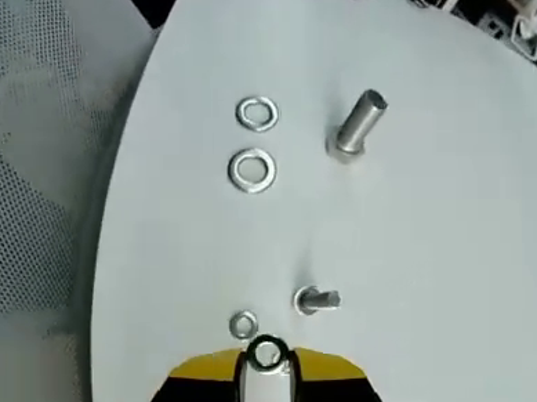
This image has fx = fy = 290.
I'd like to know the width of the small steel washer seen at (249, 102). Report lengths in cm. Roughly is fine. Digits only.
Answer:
4
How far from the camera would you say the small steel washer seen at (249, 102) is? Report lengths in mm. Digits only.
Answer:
238
